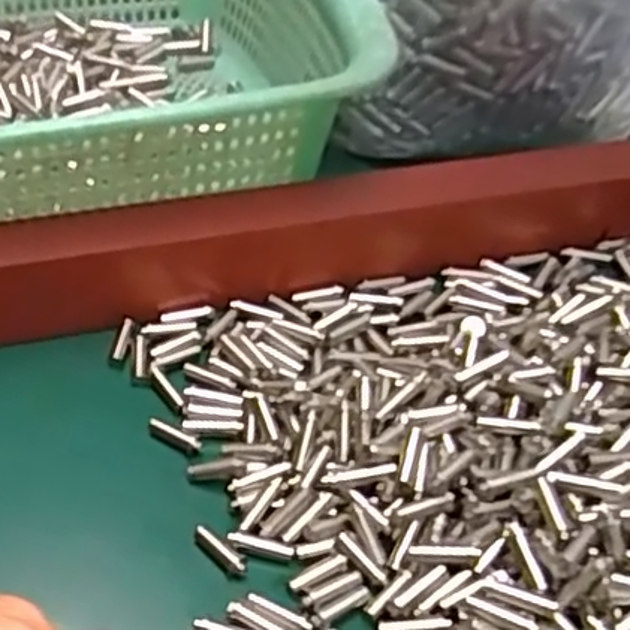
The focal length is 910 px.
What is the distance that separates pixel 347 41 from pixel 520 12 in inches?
2.72

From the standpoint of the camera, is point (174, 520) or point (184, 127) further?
point (184, 127)

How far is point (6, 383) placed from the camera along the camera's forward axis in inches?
13.06

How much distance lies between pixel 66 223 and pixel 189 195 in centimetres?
5.0

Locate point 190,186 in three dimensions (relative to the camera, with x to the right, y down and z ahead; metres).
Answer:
(-0.048, -0.048, 0.355)

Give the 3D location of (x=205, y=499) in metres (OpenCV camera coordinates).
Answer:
(-0.037, 0.062, 0.298)

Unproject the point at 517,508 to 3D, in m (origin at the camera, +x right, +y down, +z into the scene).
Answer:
(0.062, 0.060, 0.281)

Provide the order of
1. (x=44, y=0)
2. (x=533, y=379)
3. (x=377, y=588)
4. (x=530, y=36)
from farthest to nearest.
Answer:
(x=44, y=0), (x=530, y=36), (x=533, y=379), (x=377, y=588)

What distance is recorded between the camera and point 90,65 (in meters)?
0.455

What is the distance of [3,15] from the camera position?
0.472m

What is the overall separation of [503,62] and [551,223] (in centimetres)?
6.9

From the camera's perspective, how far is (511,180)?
1.256 feet

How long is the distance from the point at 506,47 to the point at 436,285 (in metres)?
0.100

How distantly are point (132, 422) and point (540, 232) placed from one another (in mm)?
197

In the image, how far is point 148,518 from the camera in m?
0.300

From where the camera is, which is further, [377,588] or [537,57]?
[537,57]

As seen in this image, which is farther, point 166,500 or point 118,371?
point 118,371

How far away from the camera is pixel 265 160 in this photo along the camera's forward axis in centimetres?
36.3

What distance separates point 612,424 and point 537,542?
63 millimetres

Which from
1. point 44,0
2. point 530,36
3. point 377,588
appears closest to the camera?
point 377,588

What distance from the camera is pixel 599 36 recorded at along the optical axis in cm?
41.5

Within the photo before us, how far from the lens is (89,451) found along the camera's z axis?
314mm

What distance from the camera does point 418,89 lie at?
1.382ft
